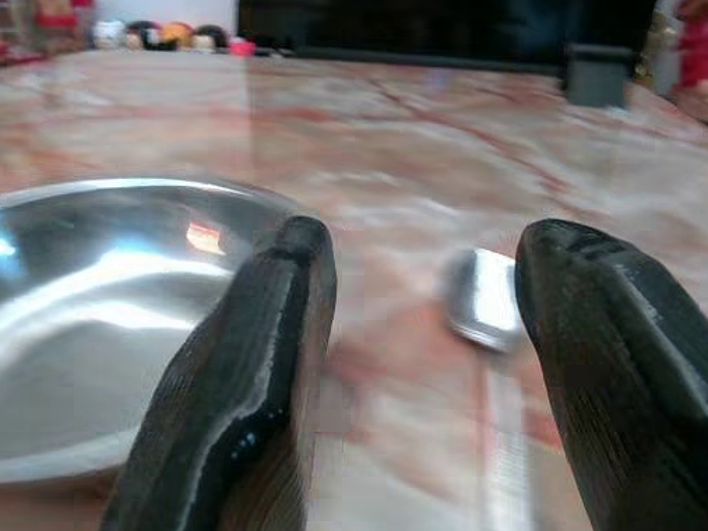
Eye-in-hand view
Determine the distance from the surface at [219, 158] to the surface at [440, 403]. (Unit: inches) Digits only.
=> 11.0
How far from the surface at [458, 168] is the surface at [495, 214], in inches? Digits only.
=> 3.6
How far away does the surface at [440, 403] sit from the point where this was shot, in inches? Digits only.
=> 7.4
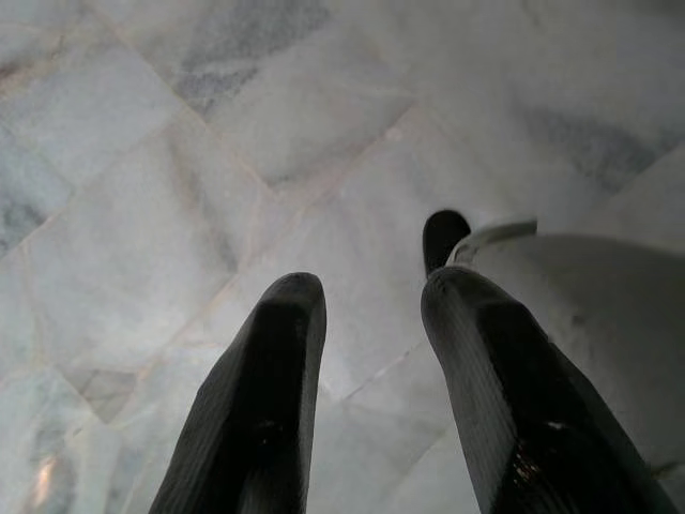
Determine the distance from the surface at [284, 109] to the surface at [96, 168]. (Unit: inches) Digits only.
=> 12.6
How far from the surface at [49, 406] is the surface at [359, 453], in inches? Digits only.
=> 20.3
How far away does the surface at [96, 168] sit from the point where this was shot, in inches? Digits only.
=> 27.3
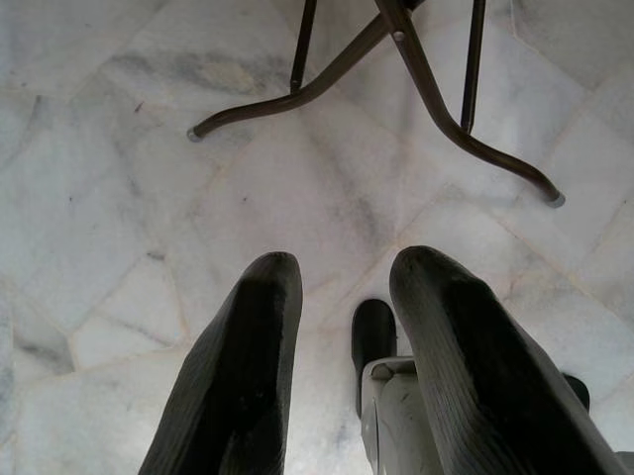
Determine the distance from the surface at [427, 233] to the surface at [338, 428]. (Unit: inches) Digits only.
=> 13.9
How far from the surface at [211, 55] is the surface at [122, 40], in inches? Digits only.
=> 7.8
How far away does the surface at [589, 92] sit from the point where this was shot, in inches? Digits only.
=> 28.3
